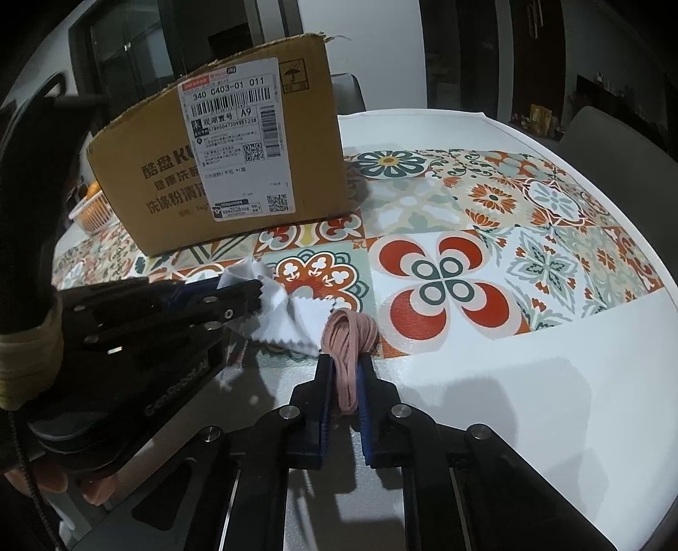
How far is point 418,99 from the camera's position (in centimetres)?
106.9

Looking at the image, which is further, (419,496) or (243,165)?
(243,165)

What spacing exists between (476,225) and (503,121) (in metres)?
2.668

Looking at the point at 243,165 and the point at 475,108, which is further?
the point at 475,108

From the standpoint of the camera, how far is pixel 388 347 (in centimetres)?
13.6

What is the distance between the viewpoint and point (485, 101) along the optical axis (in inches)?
76.86

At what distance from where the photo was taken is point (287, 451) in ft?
0.217

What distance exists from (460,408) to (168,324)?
13.5cm

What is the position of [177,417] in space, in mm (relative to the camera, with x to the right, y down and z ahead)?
(-98, 75, 119)

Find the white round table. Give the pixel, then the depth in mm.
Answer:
(530,403), 101 mm

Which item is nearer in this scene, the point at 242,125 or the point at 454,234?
the point at 242,125

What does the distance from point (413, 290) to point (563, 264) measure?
13.5cm

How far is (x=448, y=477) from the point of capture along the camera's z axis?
50mm

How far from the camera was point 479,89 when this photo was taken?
1972mm

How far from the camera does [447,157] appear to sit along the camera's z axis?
11.39 inches

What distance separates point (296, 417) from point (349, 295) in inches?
3.84

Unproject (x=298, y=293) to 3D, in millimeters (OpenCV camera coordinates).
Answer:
(-29, 1, 170)

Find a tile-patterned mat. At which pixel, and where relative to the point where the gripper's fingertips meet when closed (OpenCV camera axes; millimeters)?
(466,276), offset (82, -47, 31)

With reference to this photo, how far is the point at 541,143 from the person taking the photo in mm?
1413
